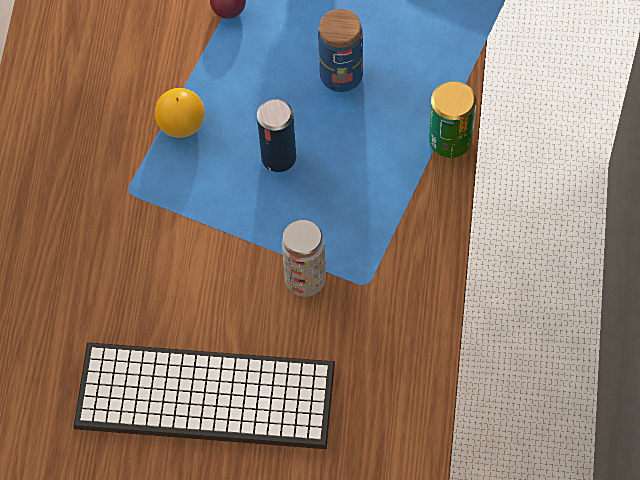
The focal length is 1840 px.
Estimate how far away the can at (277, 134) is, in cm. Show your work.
Real size ≈ 5.1 cm
Edge pixels: (259, 136), (294, 134)
Size in pixels = √((294 - 259)² + (136 - 134)²) = 35 px
Distance from the camera = focal length · real size / size in pixels = 1840 · 5.1 / 35 = 268.1 cm
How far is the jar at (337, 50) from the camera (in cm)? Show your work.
Real size ≈ 6.4 cm
Edge pixels: (319, 50), (362, 50)
Size in pixels = 362 - 319 = 43 px
Distance from the camera = focal length · real size / size in pixels = 1840 · 6.4 / 43 = 273.9 cm
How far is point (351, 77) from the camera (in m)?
2.808
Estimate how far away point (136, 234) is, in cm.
274.3
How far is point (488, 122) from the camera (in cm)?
369.4
